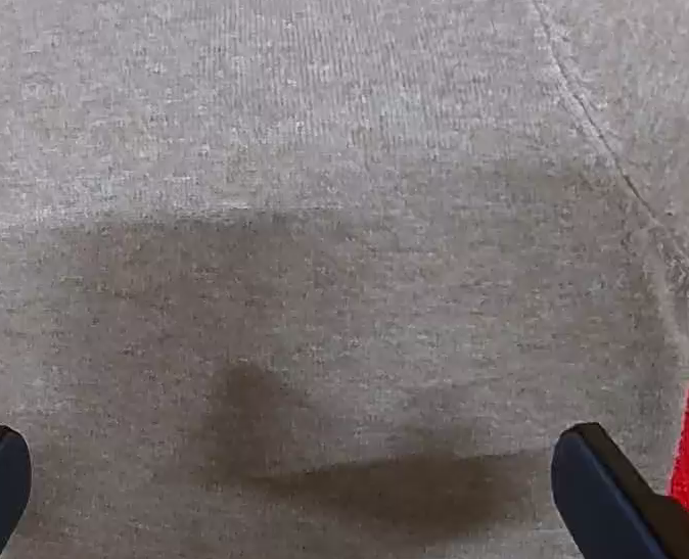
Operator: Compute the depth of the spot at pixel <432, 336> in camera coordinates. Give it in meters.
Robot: It's roughly 0.185 meters from the lens.
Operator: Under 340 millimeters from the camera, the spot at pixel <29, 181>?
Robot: Yep.
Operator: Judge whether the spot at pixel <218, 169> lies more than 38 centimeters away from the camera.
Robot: Nope.
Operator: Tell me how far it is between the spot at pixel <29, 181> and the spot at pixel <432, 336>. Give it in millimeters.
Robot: Roughly 142 millimeters in a straight line.
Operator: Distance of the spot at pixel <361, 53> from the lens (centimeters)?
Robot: Somewhere near 19.2 centimeters.
